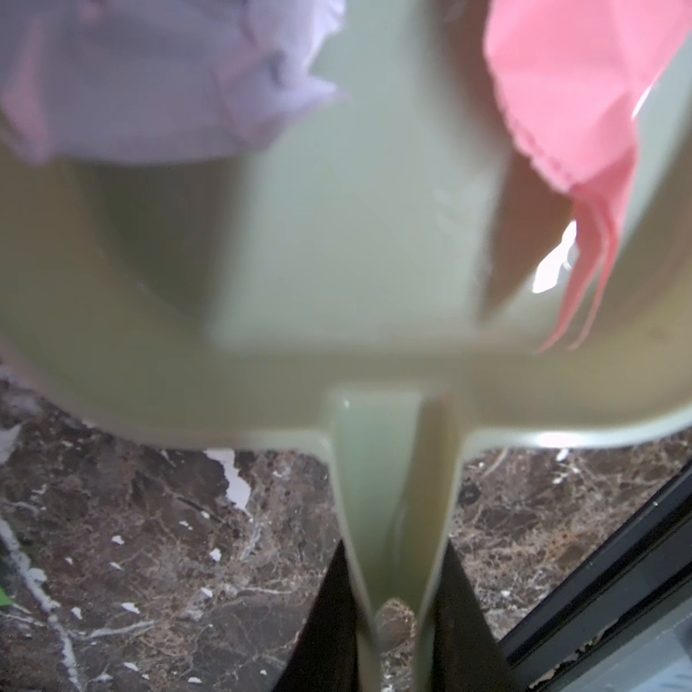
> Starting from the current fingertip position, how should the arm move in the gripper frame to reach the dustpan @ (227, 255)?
Head 0.032 m to the left, 0.066 m up and 0.014 m forward.
